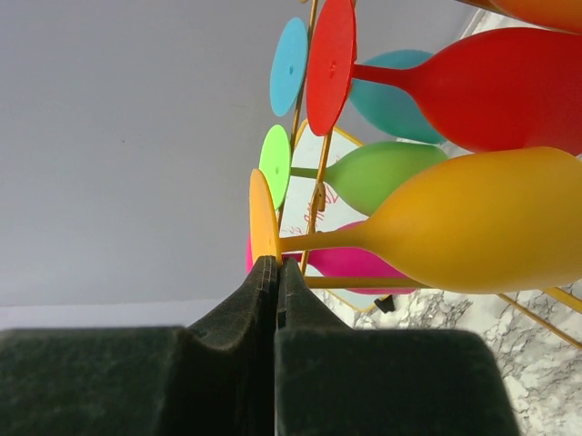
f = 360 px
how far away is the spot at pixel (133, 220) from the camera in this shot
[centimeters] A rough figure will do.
72
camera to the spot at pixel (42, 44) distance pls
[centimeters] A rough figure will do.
44
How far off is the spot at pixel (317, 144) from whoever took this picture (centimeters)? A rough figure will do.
52
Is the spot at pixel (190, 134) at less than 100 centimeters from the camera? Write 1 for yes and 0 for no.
1
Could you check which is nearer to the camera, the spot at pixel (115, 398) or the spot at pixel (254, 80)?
spot at pixel (115, 398)
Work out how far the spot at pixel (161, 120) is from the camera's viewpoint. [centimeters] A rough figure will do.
56
